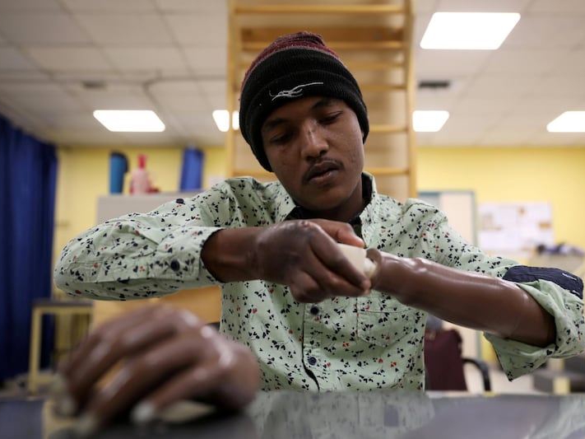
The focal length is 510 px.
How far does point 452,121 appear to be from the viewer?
575 cm

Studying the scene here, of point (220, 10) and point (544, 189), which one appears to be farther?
point (544, 189)

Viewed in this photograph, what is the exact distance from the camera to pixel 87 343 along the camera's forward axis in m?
0.45

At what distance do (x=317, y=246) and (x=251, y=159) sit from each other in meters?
2.13

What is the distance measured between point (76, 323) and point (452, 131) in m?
5.18

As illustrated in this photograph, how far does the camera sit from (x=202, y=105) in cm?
529

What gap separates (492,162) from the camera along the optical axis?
6.86 meters

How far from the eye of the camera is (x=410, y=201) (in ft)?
3.92

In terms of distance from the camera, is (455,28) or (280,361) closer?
(280,361)

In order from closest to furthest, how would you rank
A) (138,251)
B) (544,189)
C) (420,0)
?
(138,251), (420,0), (544,189)

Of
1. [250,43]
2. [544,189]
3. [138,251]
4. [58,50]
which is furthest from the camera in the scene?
[544,189]

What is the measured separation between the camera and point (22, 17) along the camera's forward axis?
3.57 metres

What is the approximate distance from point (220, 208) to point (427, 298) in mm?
552

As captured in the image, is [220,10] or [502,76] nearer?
[220,10]

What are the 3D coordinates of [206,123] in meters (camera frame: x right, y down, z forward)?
(-0.98, -1.10, 5.86)

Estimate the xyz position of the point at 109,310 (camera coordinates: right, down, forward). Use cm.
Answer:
(-102, 50, 286)

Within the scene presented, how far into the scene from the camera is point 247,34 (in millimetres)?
2842

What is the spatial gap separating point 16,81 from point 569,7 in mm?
4580

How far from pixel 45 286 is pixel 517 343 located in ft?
21.6

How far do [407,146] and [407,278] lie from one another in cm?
200

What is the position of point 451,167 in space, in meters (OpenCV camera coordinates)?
(2.16, -0.70, 6.85)

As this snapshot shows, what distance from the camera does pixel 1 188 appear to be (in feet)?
18.1

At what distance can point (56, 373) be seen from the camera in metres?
0.45
